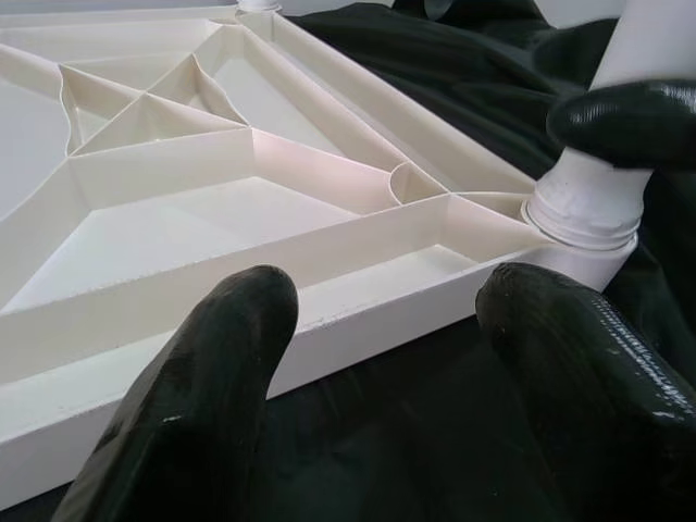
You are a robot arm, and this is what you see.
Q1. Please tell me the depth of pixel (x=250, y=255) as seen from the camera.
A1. approx. 10.7 cm

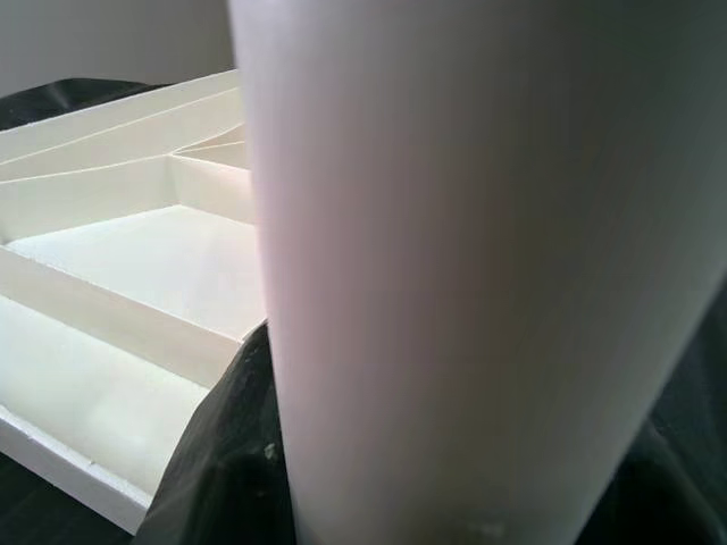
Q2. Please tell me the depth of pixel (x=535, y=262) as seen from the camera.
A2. approx. 4.6 cm

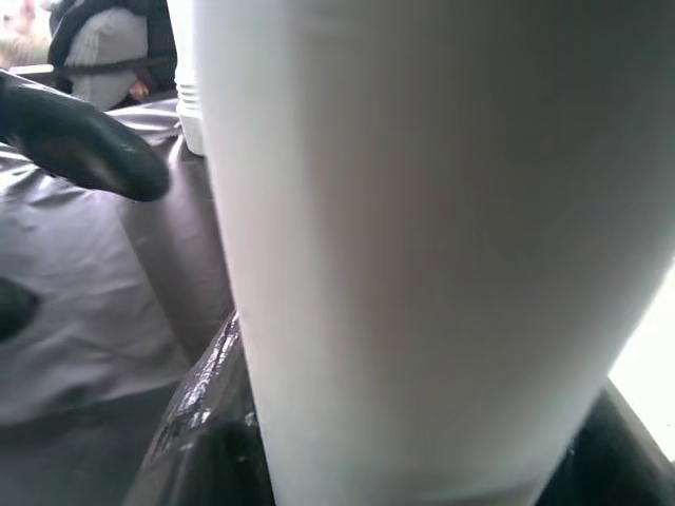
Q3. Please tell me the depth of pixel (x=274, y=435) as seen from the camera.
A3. approx. 6.0 cm

